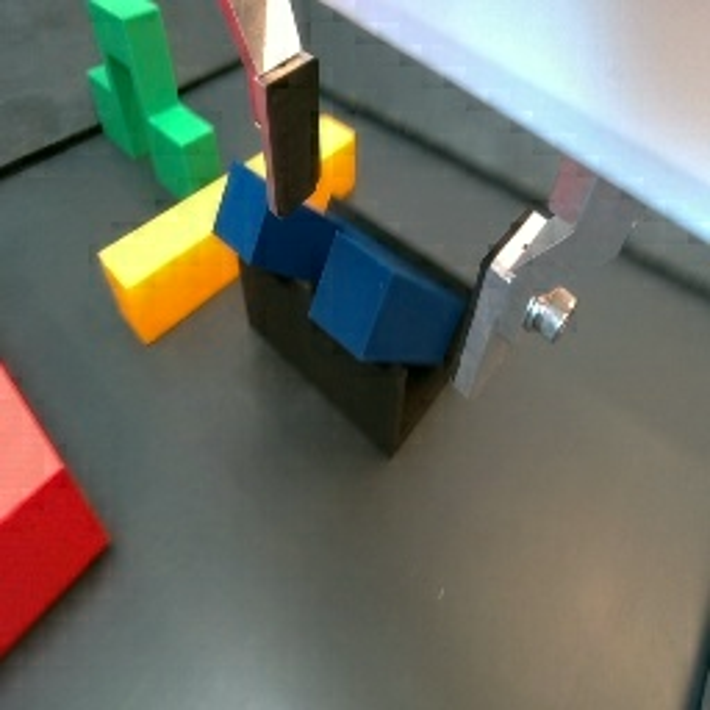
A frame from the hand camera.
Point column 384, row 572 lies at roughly 203 mm from the camera.
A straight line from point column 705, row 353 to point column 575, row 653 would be 189 mm long.
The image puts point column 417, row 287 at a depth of 193 mm.
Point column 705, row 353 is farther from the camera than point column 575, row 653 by 93 mm.
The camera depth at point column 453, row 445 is 241 mm.
